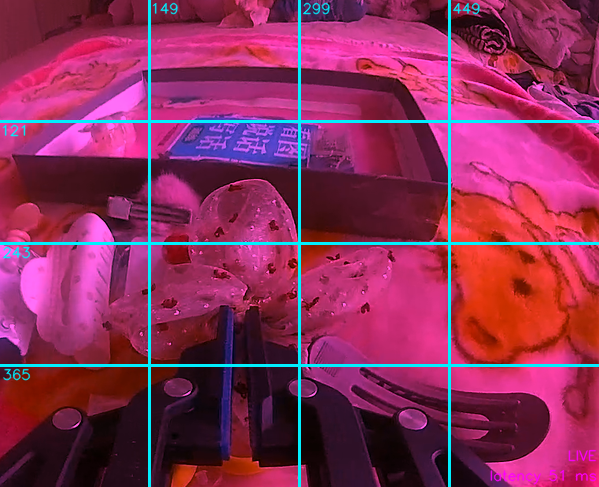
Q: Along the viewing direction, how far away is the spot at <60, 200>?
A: Around 21 centimeters.
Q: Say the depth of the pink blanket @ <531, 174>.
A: Close to 28 centimeters.
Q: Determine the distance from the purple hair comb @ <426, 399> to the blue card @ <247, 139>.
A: roughly 24 centimeters
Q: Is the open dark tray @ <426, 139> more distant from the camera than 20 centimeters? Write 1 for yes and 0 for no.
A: 1
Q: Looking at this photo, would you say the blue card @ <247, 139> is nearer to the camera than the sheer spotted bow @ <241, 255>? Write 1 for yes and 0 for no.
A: 0
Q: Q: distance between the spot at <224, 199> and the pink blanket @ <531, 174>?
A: 29 centimeters
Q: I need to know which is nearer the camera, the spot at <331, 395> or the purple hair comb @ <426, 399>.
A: I'd say the spot at <331, 395>.
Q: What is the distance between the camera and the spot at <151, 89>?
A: Maybe 37 centimeters.
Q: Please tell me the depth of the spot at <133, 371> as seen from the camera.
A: Approximately 14 centimeters.
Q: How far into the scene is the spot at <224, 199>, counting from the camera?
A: Depth: 14 centimeters.
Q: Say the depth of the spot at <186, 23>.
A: Depth: 109 centimeters.
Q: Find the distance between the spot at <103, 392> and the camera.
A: Roughly 13 centimeters from the viewpoint.
